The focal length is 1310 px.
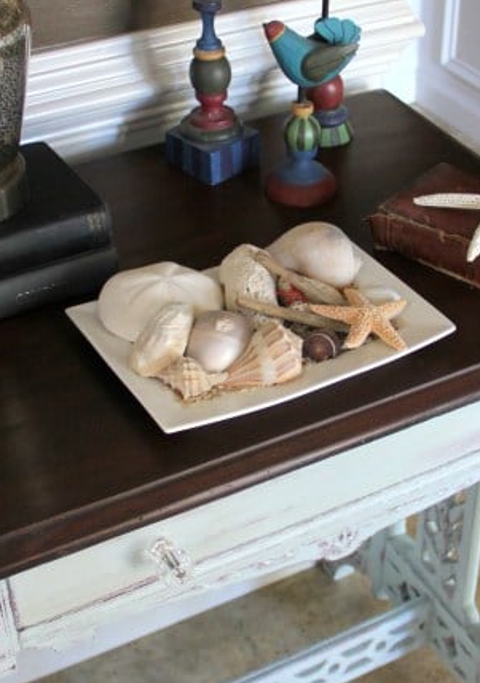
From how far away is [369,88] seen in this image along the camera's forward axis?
178cm

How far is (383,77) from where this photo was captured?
1795mm

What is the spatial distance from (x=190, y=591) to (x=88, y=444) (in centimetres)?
18

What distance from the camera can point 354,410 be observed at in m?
1.18

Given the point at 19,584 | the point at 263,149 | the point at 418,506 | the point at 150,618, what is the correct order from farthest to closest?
the point at 150,618 → the point at 263,149 → the point at 418,506 → the point at 19,584

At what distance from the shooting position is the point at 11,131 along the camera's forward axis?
51.3 inches

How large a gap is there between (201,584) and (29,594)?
17 cm

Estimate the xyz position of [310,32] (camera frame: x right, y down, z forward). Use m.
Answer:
(0.09, -0.38, 1.67)

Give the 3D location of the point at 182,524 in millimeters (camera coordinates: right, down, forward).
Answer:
(-51, 164, 1169)

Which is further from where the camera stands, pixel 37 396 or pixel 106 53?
pixel 106 53

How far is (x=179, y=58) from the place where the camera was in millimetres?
1602

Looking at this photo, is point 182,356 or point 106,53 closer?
point 182,356

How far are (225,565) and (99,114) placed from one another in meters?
0.62

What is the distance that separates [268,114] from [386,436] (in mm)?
615

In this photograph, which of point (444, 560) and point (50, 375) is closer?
point (50, 375)

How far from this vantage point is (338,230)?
4.31ft

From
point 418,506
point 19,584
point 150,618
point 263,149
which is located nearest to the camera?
point 19,584

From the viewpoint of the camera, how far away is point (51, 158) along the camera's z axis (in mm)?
1423

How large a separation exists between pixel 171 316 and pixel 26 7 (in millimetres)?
335

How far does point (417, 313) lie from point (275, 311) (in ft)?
0.47

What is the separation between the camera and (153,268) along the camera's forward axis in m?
1.27

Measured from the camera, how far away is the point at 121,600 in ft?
3.86

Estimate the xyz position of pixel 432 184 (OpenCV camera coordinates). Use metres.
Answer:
(0.20, -0.17, 1.40)
